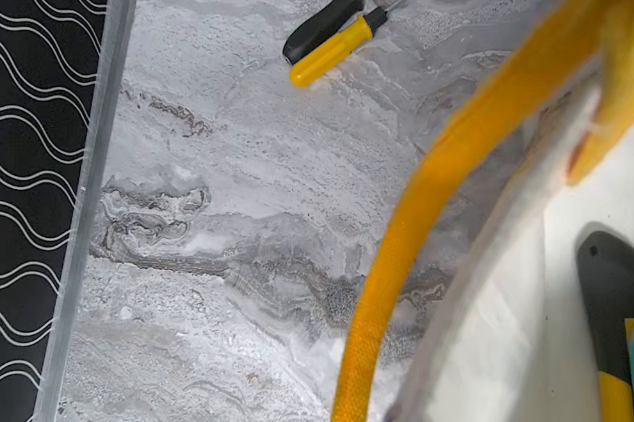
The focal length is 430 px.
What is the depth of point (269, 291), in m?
0.329
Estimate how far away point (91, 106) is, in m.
0.432
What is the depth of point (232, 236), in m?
0.347
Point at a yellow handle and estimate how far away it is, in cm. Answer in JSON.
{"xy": [335, 51], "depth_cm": 34.7}
